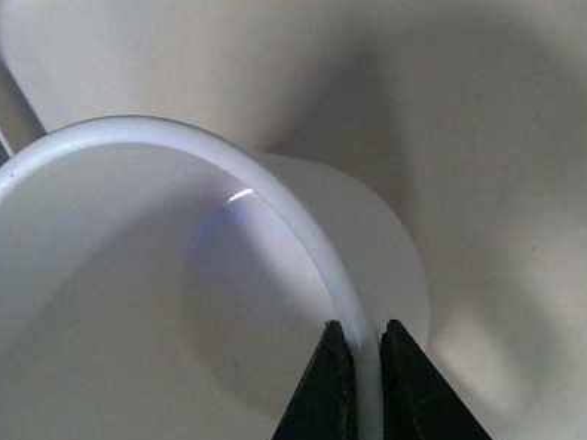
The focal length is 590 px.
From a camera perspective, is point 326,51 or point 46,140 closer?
point 46,140

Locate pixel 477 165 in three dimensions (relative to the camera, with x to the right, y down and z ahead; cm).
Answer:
(5.6, -1.7, 17.7)

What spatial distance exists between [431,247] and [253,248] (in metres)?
0.06

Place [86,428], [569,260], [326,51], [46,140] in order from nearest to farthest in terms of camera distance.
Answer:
[46,140] < [86,428] < [569,260] < [326,51]

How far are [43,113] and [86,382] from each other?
0.11 m

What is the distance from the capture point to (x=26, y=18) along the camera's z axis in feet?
0.72

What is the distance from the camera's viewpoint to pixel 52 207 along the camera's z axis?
11.9 centimetres

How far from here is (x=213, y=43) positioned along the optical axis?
0.20m

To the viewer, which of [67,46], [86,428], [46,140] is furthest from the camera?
[67,46]

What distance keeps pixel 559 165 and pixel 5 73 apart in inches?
7.73

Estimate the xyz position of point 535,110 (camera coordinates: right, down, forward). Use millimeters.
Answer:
(73, -33, 173)

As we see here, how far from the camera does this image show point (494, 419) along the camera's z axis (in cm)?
17.4

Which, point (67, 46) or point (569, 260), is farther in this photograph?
point (67, 46)

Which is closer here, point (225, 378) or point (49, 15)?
point (225, 378)

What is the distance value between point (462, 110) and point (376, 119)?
0.03m

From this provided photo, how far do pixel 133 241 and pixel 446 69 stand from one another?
0.11 meters

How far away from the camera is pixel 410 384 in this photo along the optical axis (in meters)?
0.08

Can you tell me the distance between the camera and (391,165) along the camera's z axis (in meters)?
0.18

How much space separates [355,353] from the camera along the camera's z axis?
88 mm

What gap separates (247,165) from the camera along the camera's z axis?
8.7cm

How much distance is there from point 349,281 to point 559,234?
0.364 feet

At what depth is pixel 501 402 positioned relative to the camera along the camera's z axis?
17.3 cm

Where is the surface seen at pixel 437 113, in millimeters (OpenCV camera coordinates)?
(45, -33, 181)
